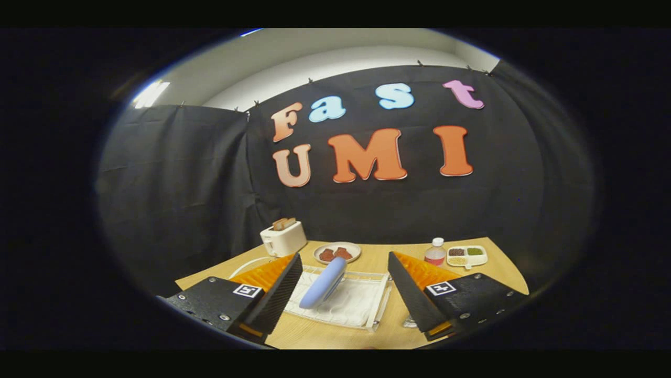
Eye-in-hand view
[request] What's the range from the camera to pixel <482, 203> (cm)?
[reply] 54 centimetres.
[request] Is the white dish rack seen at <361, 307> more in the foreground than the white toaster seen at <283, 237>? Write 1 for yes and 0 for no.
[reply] 1
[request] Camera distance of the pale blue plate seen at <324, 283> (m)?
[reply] 0.30 metres.
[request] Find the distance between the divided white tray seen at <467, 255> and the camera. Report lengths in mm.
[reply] 448 millimetres.
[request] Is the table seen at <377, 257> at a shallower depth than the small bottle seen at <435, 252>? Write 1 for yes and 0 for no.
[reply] 0
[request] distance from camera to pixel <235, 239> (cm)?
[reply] 97 centimetres.
